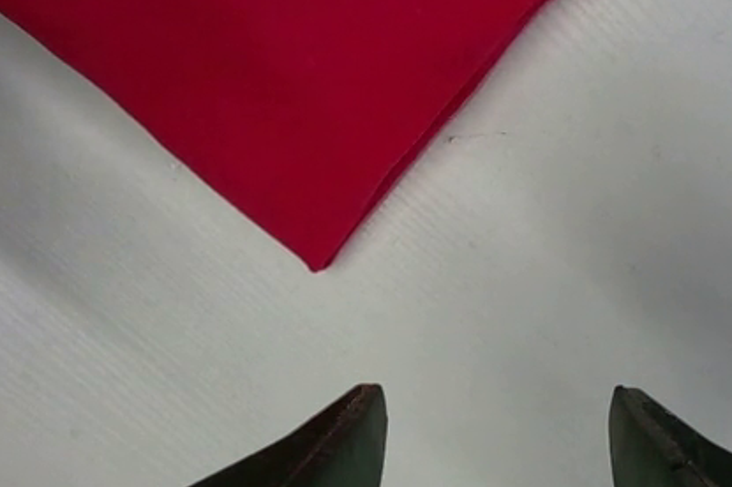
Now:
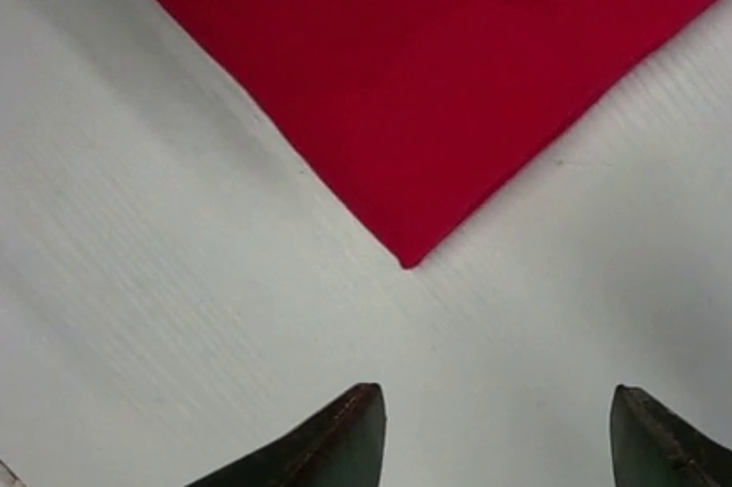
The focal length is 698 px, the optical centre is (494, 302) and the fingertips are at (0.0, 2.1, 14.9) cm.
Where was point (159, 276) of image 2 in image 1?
[48, 305]
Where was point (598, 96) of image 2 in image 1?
[490, 64]
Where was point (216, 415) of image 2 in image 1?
[137, 442]
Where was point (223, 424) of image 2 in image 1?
[146, 450]
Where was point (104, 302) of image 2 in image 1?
out of view
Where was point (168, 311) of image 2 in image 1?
[63, 341]
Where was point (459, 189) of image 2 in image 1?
[355, 181]
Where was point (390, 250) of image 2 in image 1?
[295, 253]
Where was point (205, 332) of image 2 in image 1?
[109, 359]
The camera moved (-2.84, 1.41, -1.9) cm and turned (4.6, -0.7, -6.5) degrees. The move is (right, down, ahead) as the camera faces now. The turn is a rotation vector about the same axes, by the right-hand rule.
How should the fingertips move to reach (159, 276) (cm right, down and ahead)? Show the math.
Same point in image 1: (48, 305)
Lens distortion: small
Corrected for the turn = (48, 305) rotated by (-4.6, 0.7, 6.5) degrees = (59, 311)
Disparity in x = 59 - 159 = -100 px
Pixels from centre = 59 - 494 = -435 px
Depth = (focal length * move right - pixels from centre * move ahead) / disparity = (698 * (-2.84) - (-435) * (-1.9)) / (-100) = (-1982.32 - 826.5) / (-100) = -2808.82 / (-100) = 28.1 cm
Right of the camera = (x - centre x) * depth / focal length = (159 - 494) * 28.1 / 698 = -13.5 cm
Down from the camera = (y - centre y) * depth / focal length = (276 - 302) * 28.1 / 698 = -1.0 cm
From the fingertips = (right, down, depth) - fingertips = (-13.5, -1.0, 28.1) - (0.0, 2.1, 14.9) = (-13.5, -3.1, 13.2) cm
Between the fingers? no
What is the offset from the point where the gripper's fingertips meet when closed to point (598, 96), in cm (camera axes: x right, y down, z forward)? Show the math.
Same point in image 1: (490, 64)
Lens distortion: small
Corrected for the turn = (490, 64) rotated by (-4.6, 0.7, 6.5) degrees = (522, 126)
Disparity in x = 522 - 598 = -76 px
Pixels from centre = 522 - 494 = 28 px
Depth = (focal length * move right - pixels from centre * move ahead) / disparity = (698 * (-2.84) - 28 * (-1.9)) / (-76) = (-1982.32 - (-53.2)) / (-76) = -1929.12 / (-76) = 25.4 cm
Right of the camera = (x - centre x) * depth / focal length = (598 - 494) * 25.4 / 698 = 3.8 cm
Down from the camera = (y - centre y) * depth / focal length = (96 - 302) * 25.4 / 698 = -7.5 cm
From the fingertips = (right, down, depth) - fingertips = (3.8, -7.5, 25.4) - (0.0, 2.1, 14.9) = (3.8, -9.6, 10.5) cm
Between the fingers? no
